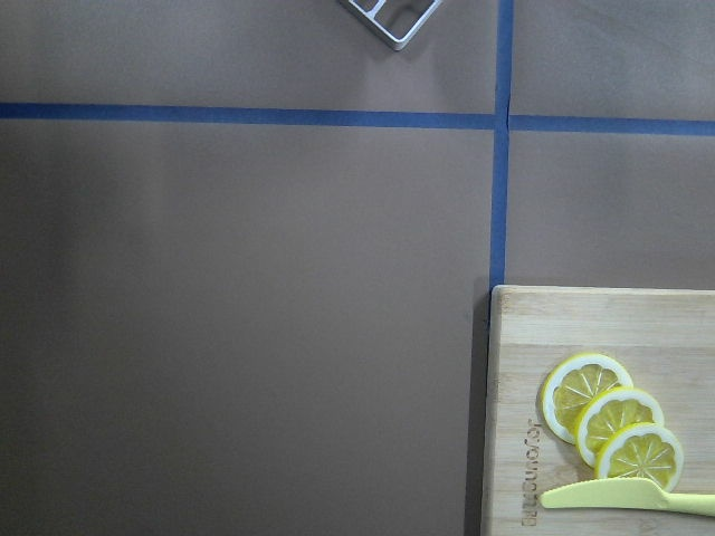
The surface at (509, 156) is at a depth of 33.9 cm.
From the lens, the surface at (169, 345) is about 33.7 cm away.
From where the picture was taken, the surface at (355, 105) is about 33.4 cm away.
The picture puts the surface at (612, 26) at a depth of 33.7 cm.
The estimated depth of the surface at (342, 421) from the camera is 34.3 cm.
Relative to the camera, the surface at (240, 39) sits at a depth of 33.0 cm.
